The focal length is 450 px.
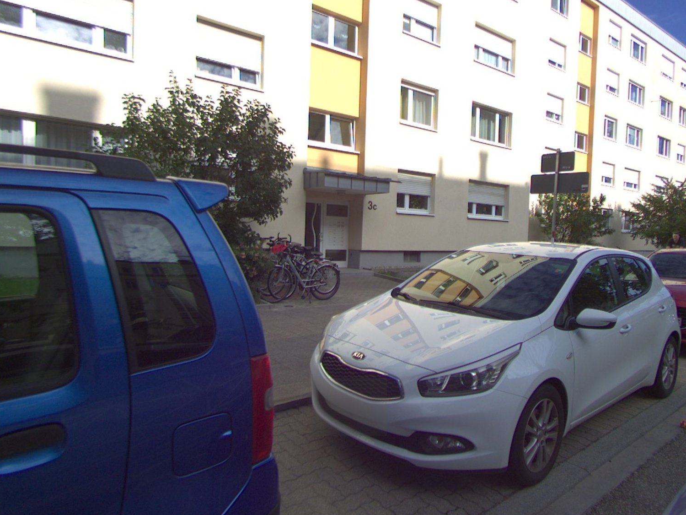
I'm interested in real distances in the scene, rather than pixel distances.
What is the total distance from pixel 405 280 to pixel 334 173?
7731mm

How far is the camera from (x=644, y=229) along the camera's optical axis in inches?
998

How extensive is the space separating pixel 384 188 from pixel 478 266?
7.98 m

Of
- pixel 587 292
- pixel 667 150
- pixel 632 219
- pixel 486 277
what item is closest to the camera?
pixel 587 292

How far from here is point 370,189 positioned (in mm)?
12734

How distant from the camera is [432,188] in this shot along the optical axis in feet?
50.8

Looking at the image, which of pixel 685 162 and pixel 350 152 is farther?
pixel 685 162

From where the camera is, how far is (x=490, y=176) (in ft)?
55.6

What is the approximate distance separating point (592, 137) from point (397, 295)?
91.5 ft

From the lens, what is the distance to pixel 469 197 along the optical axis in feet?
54.5

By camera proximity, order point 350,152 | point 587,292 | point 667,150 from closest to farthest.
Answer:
1. point 587,292
2. point 350,152
3. point 667,150

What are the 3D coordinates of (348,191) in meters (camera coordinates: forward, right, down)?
(13.42, 0.18, -1.89)

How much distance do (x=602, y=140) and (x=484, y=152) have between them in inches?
587

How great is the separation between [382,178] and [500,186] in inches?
288

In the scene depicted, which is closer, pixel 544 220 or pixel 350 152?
pixel 350 152

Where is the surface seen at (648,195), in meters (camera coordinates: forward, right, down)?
(27.05, 18.43, -3.57)

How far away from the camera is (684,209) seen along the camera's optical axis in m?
26.3

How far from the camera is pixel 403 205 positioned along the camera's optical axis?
15189 millimetres

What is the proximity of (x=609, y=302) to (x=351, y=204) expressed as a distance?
34.4ft

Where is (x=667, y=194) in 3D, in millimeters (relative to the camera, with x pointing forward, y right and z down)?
(26688, 19333, -3574)

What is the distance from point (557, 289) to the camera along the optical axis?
339cm

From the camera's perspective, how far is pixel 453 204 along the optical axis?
627 inches

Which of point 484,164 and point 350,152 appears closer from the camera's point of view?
point 350,152
